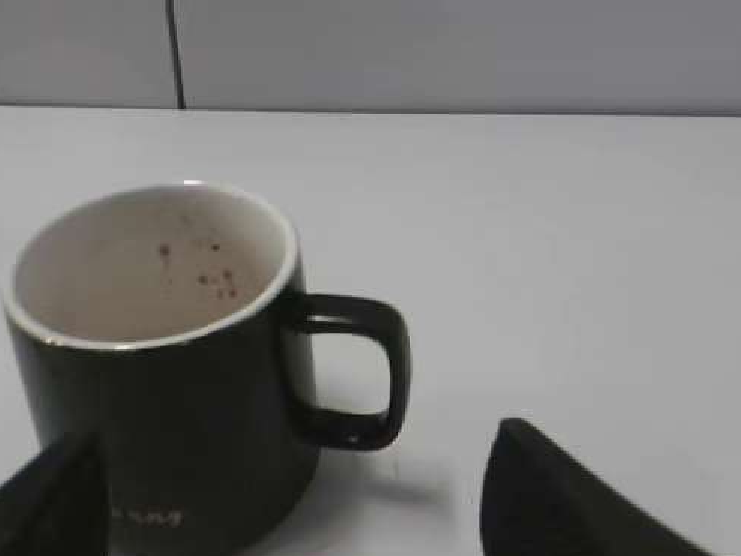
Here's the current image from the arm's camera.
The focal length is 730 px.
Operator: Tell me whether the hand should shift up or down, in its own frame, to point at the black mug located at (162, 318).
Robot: Down
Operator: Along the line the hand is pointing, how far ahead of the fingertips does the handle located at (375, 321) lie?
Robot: 8.6 centimeters
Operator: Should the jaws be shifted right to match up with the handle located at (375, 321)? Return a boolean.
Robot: True
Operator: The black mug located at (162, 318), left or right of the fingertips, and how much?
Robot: Left: 4.7 centimeters
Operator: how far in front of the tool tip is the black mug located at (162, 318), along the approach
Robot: 14.3 centimeters
